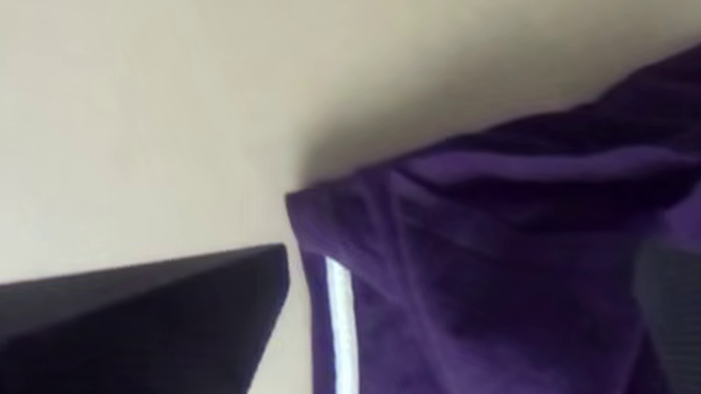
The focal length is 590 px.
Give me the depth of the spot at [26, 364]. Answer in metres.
0.051 metres
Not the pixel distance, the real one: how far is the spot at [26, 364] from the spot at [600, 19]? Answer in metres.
0.299 metres
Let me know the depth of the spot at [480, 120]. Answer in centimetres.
26.2 centimetres
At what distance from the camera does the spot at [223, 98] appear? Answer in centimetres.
24.8 centimetres
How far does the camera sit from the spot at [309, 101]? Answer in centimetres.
25.3 centimetres
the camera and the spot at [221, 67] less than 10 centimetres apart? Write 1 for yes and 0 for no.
0
